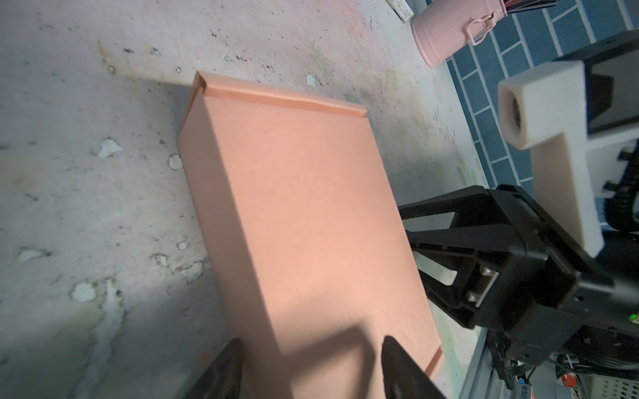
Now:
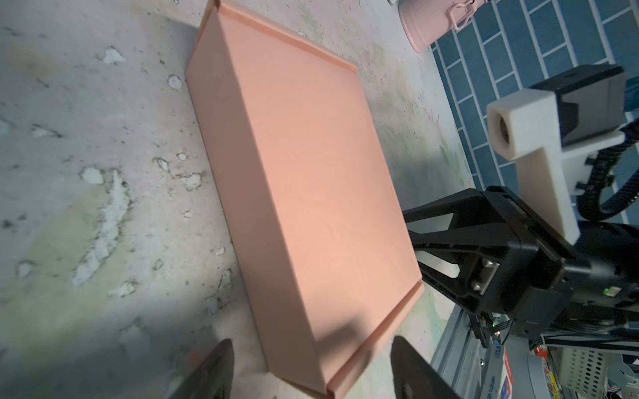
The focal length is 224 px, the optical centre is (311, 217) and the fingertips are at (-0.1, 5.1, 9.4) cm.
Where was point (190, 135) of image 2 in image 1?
[191, 219]
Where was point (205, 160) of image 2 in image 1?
[204, 245]
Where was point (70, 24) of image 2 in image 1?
[63, 123]
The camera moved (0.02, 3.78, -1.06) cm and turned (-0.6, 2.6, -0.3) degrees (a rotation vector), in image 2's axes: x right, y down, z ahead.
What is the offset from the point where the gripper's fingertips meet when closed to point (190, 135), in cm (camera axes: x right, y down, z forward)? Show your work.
In image 1: (191, 219)
Lens distortion: small
Corrected for the turn = (191, 219) rotated by (0.6, -2.6, 0.3) degrees = (178, 216)
Parallax in y = 216 − 135 = 81 px
Pixels from centre = 216 − 217 = -1 px
Depth = (focal length × move down − pixels from centre × move ahead) / parallax = (224 × 3.78 − (-1) × (-1.06)) / 81 = (846.72 − 1.06) / 81 = 845.66 / 81 = 10.4 cm
Right of the camera ≈ -5.6 cm
Down from the camera ≈ -3.6 cm
Offset = (right, down, depth) − fingertips = (-5.6, -3.6, 10.4) − (-0.1, 5.1, 9.4) = (-5.5, -8.7, 1.0) cm
Is that point where the fingertips would close? no
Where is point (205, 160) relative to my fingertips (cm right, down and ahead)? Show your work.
In image 1: (204, 245)
Lens distortion: small, but non-square pixels can throw off triangulation
Depth by eye ≈ 11.4 cm
Right of the camera ≈ -5.4 cm
Down from the camera ≈ -2.7 cm
Offset = (right, down, depth) − fingertips = (-5.4, -2.7, 11.4) − (-0.1, 5.1, 9.4) = (-5.3, -7.8, 2.0) cm
Is that point where the fingertips would close? no
